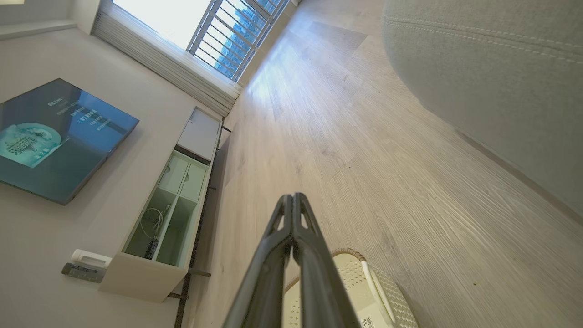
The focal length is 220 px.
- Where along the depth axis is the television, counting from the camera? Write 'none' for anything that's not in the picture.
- about 1.58 meters
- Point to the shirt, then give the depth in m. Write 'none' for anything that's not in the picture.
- none
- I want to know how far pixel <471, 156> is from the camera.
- about 0.50 meters
